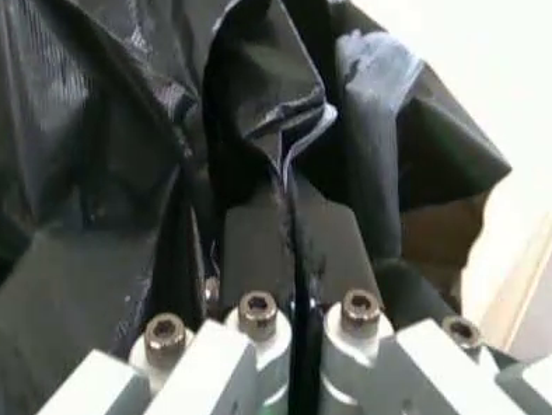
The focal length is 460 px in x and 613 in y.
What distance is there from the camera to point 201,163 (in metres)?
0.133

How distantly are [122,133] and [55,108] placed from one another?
0.021 m

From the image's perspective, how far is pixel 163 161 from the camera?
13.6 centimetres

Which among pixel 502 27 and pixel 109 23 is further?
pixel 502 27

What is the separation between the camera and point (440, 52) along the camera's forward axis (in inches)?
17.91

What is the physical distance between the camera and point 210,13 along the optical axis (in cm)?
13.2

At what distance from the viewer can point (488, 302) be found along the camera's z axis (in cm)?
72.5

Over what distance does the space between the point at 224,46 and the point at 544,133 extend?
605 millimetres

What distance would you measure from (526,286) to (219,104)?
78.0cm

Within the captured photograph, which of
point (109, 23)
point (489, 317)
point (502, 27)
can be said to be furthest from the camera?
point (489, 317)

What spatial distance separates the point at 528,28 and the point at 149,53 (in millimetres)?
508

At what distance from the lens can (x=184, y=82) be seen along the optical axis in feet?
0.428

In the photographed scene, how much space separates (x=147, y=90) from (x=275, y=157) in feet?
0.131

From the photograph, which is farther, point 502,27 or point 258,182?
point 502,27

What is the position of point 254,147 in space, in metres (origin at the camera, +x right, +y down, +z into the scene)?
(-0.006, -0.013, 0.131)

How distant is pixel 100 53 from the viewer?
0.133 m

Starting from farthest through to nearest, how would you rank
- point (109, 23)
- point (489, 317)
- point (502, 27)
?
point (489, 317) → point (502, 27) → point (109, 23)

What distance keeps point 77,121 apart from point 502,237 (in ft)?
2.152

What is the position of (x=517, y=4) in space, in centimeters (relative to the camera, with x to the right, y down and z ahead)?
(25.3, -15.9, 48.9)

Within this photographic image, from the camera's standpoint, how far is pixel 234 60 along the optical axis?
138mm

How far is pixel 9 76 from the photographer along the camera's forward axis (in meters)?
0.131

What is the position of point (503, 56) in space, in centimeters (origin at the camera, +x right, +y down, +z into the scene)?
(24.8, -12.3, 51.0)

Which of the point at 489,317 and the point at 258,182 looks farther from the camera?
the point at 489,317
